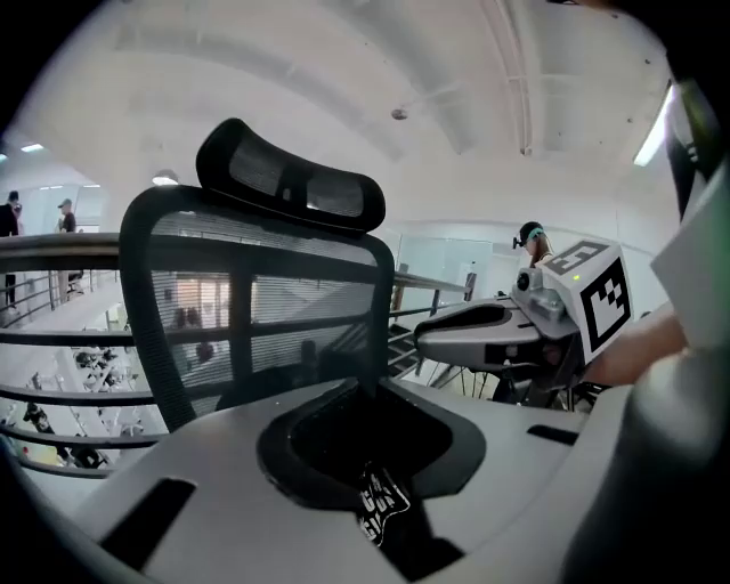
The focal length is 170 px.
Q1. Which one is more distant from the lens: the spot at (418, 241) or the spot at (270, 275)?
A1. spot at (418, 241)

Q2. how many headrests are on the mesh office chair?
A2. There is one headrest on the chair.

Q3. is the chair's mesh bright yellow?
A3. No, it's black or dark grey.

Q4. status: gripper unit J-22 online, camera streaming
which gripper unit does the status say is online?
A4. The status says gripper unit J-22 is online.

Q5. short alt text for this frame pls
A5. Fisheye wrist view of a mesh office chair by a railing

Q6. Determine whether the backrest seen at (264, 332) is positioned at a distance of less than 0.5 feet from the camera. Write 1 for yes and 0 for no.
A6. 0

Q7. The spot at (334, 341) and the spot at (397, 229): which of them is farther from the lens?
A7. spot at (397, 229)

